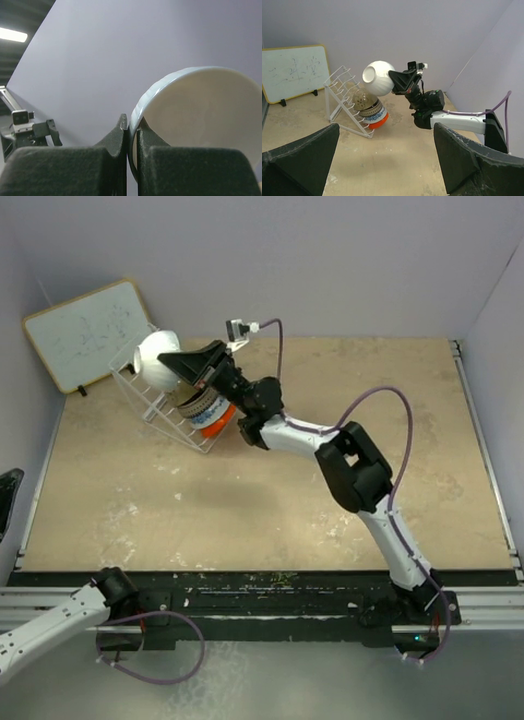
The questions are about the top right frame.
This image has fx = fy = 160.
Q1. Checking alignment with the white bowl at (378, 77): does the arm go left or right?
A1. That's left.

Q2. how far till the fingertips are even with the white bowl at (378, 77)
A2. 28.8 centimetres forward.

